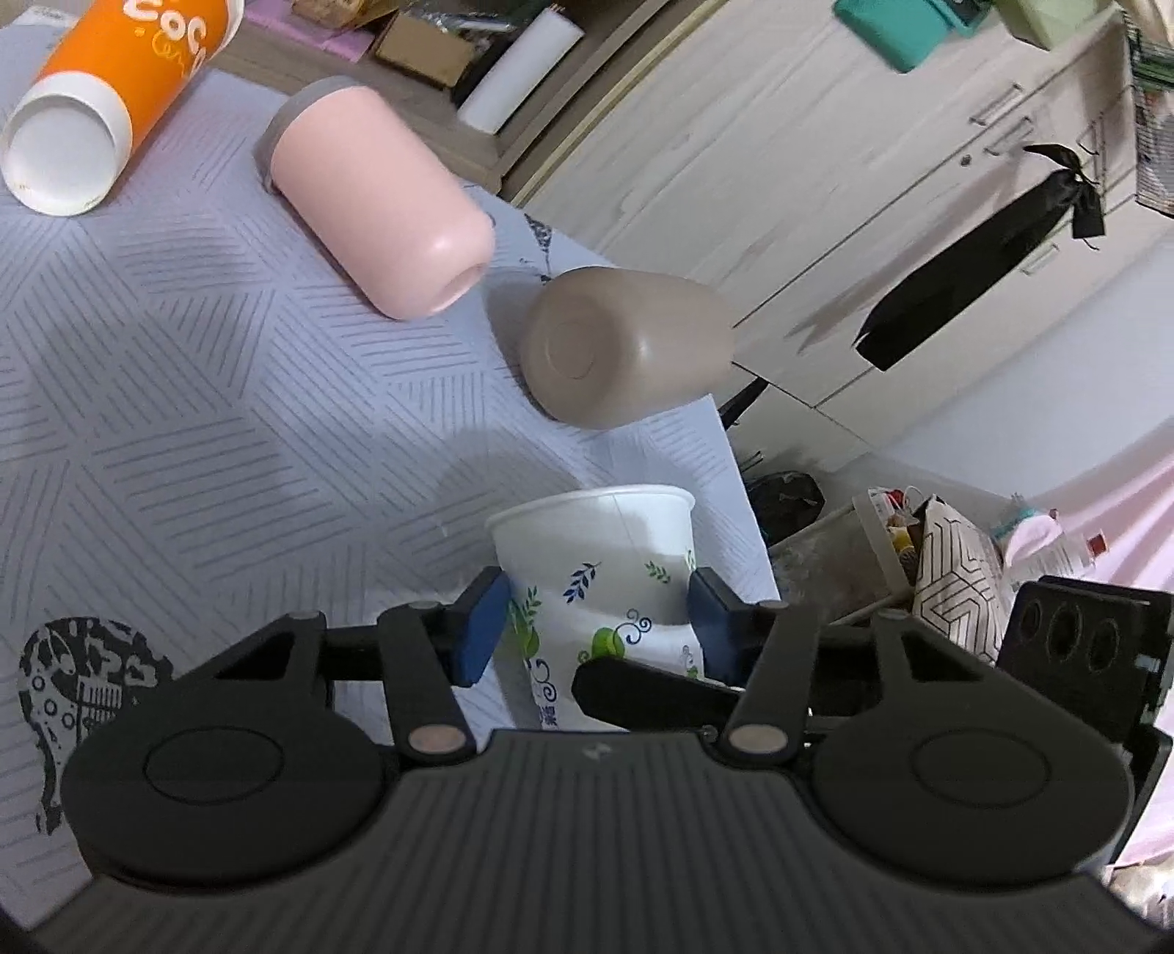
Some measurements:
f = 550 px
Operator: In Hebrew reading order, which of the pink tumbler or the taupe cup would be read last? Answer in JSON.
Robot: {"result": "the pink tumbler"}
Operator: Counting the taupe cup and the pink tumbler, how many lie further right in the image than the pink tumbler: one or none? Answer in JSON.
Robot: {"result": "one"}
